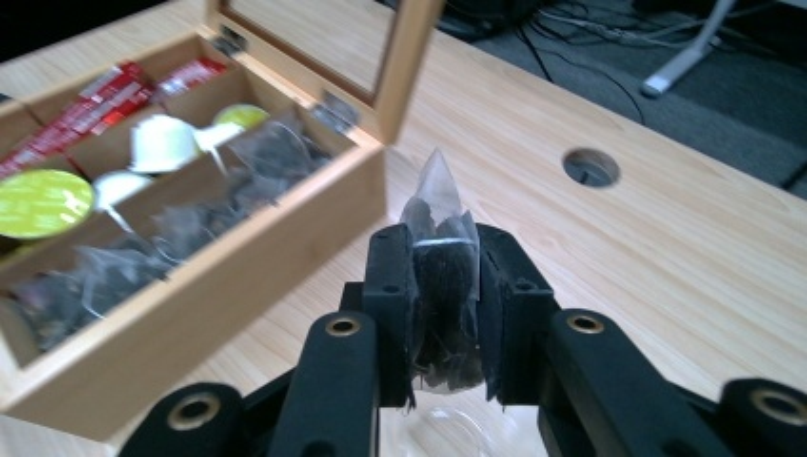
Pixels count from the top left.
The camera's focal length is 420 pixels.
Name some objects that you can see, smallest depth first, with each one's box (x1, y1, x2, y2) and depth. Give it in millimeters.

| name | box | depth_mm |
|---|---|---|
| white creamer cup | [93, 171, 152, 211] | 268 |
| white creamer cup | [129, 114, 198, 173] | 278 |
| white creamer cup | [194, 124, 244, 150] | 288 |
| wooden tea box | [0, 0, 442, 440] | 289 |
| red sachet | [152, 57, 226, 103] | 348 |

